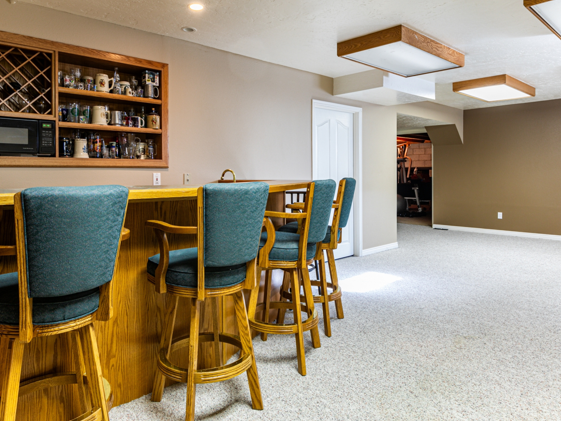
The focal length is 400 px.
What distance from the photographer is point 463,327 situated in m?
2.92

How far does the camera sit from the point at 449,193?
8.15m

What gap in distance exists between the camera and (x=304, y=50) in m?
3.83

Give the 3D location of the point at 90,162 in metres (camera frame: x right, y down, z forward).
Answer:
(-1.44, -0.36, 2.96)

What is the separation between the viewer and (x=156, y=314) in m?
1.93

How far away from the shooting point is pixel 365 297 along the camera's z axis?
3.61m

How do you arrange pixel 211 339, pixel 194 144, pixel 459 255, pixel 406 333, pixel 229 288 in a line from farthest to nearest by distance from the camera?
pixel 459 255
pixel 194 144
pixel 406 333
pixel 211 339
pixel 229 288

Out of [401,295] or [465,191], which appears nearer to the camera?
[401,295]

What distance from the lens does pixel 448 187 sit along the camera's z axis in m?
8.15

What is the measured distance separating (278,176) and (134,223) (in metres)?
2.70

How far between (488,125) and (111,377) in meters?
7.77

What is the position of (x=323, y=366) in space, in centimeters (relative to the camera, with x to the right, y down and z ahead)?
(24, 90, 229)

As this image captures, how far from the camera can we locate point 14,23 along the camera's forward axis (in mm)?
2585

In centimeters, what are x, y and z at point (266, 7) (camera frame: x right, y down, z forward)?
(-10, -146, 284)

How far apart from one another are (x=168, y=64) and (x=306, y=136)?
6.07 ft

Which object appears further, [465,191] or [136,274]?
[465,191]

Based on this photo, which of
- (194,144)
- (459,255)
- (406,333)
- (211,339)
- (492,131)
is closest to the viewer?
(211,339)

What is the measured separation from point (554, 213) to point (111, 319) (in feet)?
24.6

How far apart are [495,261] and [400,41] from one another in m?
3.39

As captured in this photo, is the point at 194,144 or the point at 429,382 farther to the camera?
the point at 194,144

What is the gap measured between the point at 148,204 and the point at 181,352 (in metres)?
0.79

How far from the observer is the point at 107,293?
131cm

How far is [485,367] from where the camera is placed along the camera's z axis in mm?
2324
